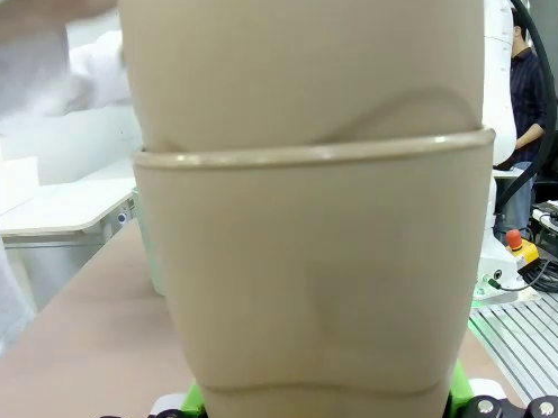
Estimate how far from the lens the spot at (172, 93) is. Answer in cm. The camera is 5.8 cm from the spot at (172, 93).
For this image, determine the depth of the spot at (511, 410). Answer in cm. It's 8.4 cm away.
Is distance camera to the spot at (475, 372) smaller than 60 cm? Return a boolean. true
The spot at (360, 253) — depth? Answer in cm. The depth is 6.1 cm.
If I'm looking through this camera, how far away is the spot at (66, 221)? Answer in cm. 101.8 cm or so.
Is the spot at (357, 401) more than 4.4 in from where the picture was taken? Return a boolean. false
